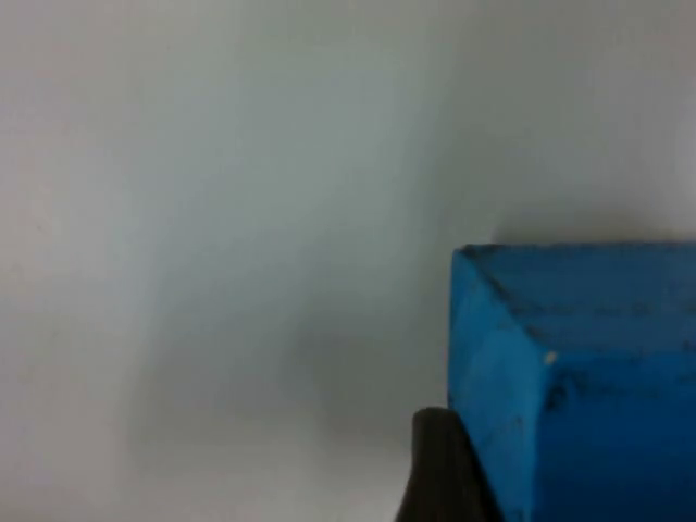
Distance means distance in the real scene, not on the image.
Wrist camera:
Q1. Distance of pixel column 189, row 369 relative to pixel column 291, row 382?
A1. 2.2 cm

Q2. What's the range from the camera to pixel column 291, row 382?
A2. 14.0 cm

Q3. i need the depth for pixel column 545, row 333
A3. 8.1 cm

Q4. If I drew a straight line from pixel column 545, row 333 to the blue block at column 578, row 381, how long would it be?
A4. 0.8 cm

